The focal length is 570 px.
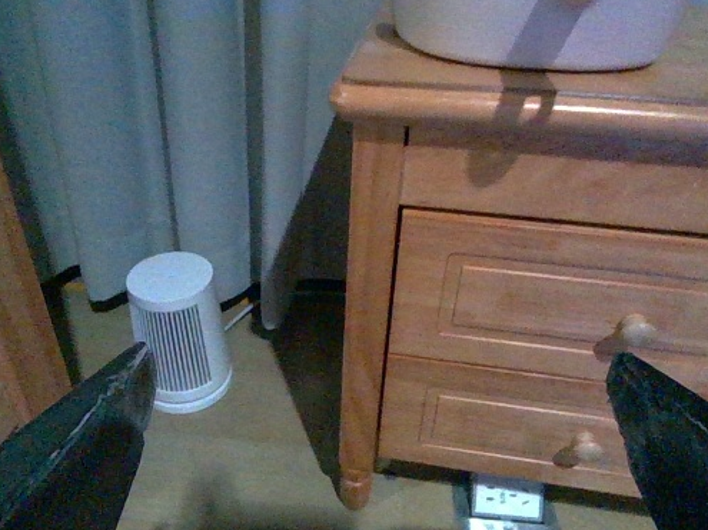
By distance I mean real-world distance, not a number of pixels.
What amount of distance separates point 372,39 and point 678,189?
0.256 m

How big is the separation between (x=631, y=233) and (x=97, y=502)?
378 millimetres

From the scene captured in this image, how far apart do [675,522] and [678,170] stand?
32.0 centimetres

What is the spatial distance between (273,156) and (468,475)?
459mm

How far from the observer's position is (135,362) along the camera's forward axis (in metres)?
0.091

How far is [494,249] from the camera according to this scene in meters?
0.404

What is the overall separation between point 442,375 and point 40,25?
59.4 centimetres

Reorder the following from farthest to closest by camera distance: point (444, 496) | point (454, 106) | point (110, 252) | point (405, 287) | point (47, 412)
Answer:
1. point (110, 252)
2. point (444, 496)
3. point (405, 287)
4. point (454, 106)
5. point (47, 412)

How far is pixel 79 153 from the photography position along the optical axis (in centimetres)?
72.9

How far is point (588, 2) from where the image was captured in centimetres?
34.4

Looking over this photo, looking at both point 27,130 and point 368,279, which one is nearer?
point 368,279

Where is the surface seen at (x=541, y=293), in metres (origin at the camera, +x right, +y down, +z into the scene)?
(0.135, 0.020, 0.418)

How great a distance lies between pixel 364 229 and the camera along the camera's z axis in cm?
40.5

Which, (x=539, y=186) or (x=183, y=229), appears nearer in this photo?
(x=539, y=186)

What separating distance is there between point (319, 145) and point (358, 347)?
381mm

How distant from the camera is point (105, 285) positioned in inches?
33.31

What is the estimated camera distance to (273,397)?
766 mm

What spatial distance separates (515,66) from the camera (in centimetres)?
37.9

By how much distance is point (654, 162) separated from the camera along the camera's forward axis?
0.353 m

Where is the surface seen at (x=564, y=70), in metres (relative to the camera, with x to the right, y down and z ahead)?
(0.140, -0.130, 0.381)

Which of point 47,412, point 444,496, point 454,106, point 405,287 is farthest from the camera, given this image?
point 444,496

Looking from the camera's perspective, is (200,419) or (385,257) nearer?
(385,257)

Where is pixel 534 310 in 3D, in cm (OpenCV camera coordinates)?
(13.2, 3.3, 42.7)
